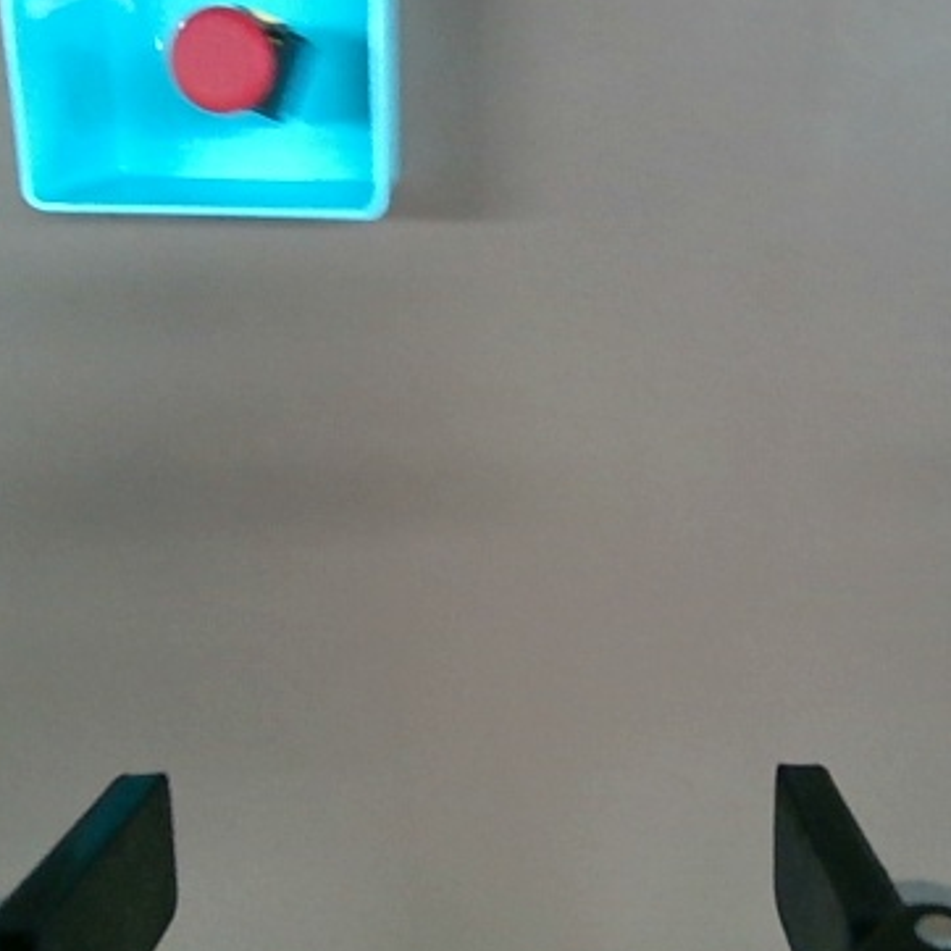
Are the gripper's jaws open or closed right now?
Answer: Open, spread wide apart
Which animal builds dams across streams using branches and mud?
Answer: The beaver
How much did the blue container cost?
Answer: I can't tell its price from a photo.
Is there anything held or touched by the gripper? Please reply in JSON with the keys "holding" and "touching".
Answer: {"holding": null, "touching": null}
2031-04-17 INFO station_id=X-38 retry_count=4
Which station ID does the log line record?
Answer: X-38
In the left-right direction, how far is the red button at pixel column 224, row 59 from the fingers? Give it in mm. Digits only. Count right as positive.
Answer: -109
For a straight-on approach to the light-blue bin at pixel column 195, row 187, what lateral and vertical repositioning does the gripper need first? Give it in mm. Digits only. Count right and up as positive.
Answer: [-144, 134]
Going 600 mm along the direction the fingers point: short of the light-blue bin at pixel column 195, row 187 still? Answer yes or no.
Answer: No
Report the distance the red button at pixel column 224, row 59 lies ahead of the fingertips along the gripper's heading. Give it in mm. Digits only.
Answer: 230
